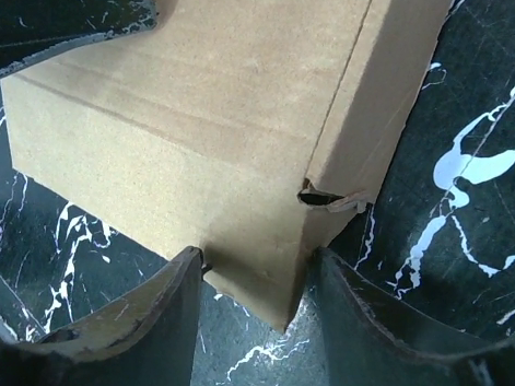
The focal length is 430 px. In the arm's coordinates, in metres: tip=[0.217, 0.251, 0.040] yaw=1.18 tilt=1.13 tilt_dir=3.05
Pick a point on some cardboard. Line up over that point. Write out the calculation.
Cardboard: at (271, 91)
Where the gripper would land: (259, 260)
Offset right in the picture ≈ 0.022 m
Offset up in the picture ≈ 0.047 m
Picture right, in the arm's axes = (cos(yaw), sin(yaw)) = (cos(1.18), sin(1.18)) = (0.381, 0.925)
Picture up, in the arm's axes = (-sin(yaw), cos(yaw)) = (-0.925, 0.381)
Move = offset right * picture right + offset up * picture up = 0.022 * (0.381, 0.925) + 0.047 * (-0.925, 0.381) = (-0.035, 0.038) m
Goal = tip + move = (0.217, 0.251) + (-0.035, 0.038) = (0.182, 0.289) m
Length of the move = sqrt((-0.035)^2 + 0.038^2) = 0.052 m
Lined up before moving (within 0.02 m)? 0.052 >= 0.02, so no
